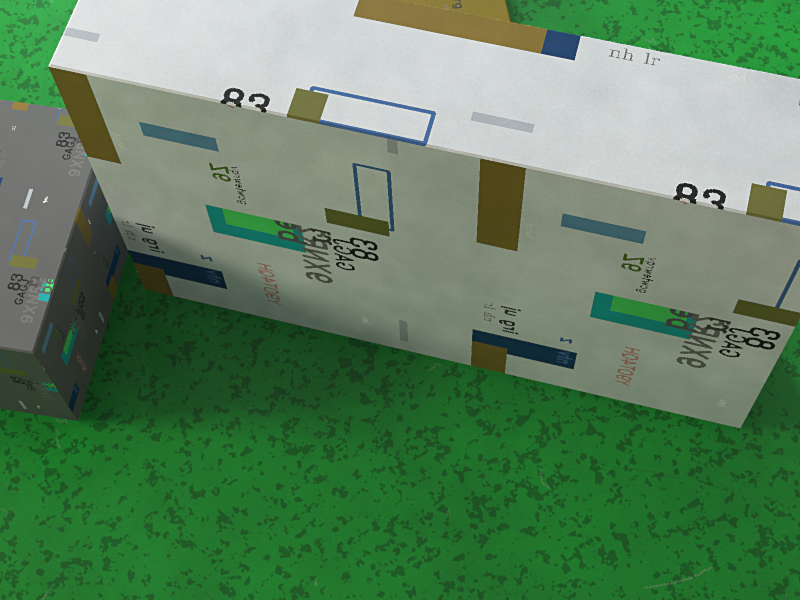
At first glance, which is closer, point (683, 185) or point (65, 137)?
point (683, 185)

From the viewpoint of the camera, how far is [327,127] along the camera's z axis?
500mm

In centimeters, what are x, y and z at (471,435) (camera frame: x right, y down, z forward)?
(3.3, 6.3, 64.3)

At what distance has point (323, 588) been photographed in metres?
0.613

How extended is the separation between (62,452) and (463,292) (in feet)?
0.673

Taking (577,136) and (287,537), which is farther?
(287,537)

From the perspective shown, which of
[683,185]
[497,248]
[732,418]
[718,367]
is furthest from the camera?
[732,418]

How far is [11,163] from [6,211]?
0.025 m

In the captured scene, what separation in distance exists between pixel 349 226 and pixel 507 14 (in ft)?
0.676

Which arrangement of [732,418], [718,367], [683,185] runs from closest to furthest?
[683,185] < [718,367] < [732,418]

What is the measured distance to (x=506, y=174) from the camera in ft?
1.627

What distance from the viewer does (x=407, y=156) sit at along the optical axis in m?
0.503

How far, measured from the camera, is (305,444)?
2.110 ft

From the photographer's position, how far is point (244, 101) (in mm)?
503

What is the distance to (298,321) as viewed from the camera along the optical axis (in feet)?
2.181

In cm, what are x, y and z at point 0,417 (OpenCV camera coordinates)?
(-18.8, 5.5, 65.3)

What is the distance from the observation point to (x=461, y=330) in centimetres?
62.5

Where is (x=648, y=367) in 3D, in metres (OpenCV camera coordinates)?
(0.109, 0.030, 0.608)

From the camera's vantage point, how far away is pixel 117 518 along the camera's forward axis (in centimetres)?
63.0

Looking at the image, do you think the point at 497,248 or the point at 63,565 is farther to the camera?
the point at 63,565

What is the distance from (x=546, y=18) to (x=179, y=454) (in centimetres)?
30.4

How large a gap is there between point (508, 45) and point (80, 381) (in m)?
0.266

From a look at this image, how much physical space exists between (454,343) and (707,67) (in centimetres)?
19.2
